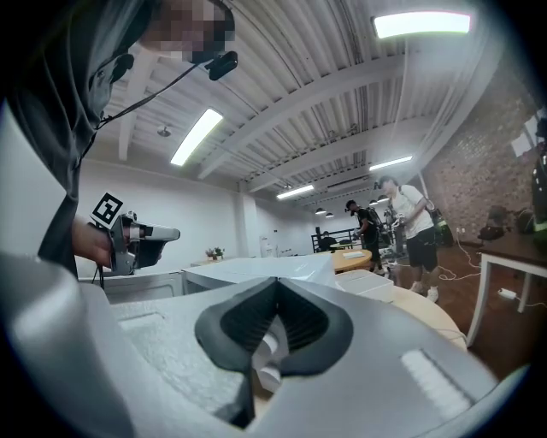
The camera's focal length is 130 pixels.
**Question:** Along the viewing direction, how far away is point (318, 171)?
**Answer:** Approximately 353.9 centimeters.

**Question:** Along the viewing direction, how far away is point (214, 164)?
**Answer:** Approximately 214.5 centimeters.

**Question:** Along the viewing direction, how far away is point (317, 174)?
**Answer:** Approximately 374.9 centimeters.

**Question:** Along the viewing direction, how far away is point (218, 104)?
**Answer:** Approximately 128.7 centimeters.

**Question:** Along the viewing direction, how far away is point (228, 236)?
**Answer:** Approximately 303.9 centimeters.

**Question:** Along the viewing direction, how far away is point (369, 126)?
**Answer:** Approximately 181.8 centimeters.

